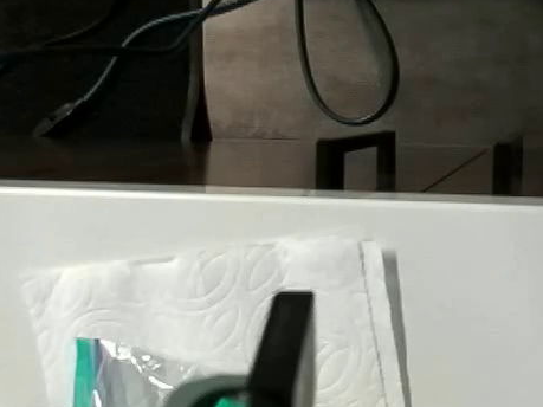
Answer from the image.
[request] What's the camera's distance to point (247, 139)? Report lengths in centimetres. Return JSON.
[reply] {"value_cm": 138.0}
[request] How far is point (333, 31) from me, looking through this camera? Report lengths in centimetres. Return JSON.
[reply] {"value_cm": 131.9}
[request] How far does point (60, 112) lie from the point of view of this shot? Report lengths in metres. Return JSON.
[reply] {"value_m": 1.445}
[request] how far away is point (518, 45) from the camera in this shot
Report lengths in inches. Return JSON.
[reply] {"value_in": 48.6}
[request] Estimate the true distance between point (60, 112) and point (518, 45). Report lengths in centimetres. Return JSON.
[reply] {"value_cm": 72.6}
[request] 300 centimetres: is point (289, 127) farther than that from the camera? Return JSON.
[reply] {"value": false}
